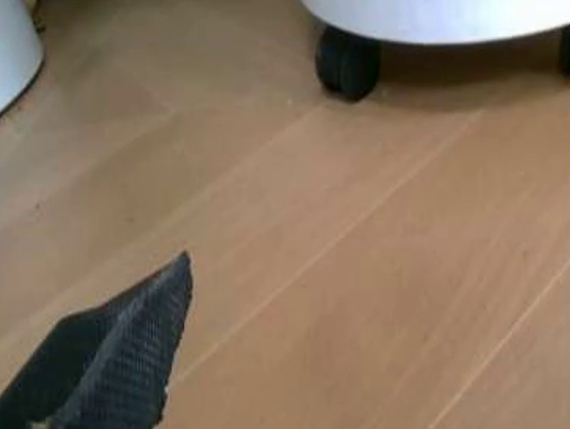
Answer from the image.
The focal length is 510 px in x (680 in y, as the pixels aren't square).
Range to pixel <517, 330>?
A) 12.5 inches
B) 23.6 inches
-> A)
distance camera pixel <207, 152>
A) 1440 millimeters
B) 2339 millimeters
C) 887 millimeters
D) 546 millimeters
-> D)
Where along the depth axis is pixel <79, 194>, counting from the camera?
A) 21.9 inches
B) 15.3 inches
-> A)
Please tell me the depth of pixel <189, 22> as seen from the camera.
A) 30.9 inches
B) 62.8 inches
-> A)
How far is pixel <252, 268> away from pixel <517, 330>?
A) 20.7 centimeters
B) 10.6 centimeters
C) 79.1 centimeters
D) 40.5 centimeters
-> A)
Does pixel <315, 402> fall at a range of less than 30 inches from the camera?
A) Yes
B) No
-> A)
